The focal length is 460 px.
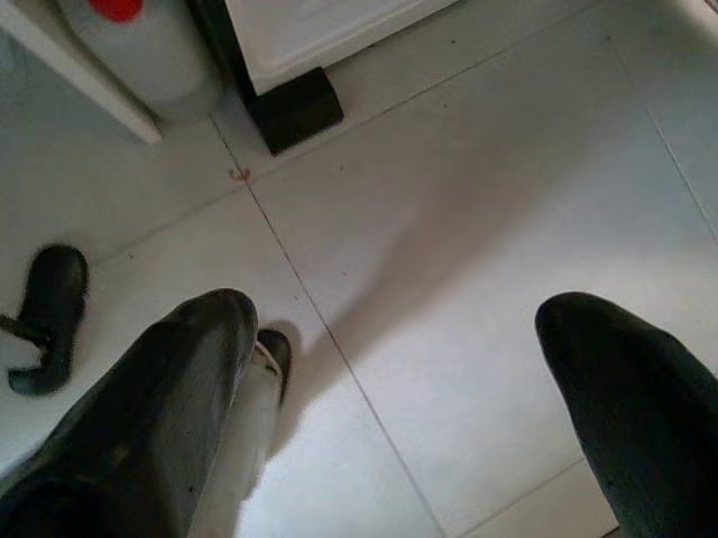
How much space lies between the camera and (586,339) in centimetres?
8.5

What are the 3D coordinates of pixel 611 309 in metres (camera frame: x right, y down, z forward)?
(0.048, 0.008, 0.086)

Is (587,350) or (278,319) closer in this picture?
(587,350)

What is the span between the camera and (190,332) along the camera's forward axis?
0.247 ft

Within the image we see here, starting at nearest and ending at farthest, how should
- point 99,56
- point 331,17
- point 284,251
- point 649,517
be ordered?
point 649,517 → point 99,56 → point 331,17 → point 284,251

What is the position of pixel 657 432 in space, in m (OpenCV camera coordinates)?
(0.044, 0.024, 0.066)

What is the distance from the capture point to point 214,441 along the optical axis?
0.083m

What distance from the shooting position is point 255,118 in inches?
23.58

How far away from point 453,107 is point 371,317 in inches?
13.34

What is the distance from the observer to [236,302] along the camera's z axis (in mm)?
94

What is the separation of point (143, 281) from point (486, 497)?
588 millimetres

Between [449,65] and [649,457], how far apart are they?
0.696 metres

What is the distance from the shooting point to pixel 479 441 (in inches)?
26.41

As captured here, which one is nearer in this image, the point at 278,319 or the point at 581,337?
the point at 581,337

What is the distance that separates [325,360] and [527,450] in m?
0.331

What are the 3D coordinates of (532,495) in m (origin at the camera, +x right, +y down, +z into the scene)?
(0.259, 0.341, 0.673)

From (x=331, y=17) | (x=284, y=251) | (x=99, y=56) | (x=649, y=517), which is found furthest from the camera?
(x=284, y=251)

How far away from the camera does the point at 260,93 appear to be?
1.889 ft

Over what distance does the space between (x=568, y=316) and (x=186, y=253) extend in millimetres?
618

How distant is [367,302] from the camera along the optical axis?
2.172ft

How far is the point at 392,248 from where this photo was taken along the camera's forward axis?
0.670 m

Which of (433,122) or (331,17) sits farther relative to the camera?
(433,122)

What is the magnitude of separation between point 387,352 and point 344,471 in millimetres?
183
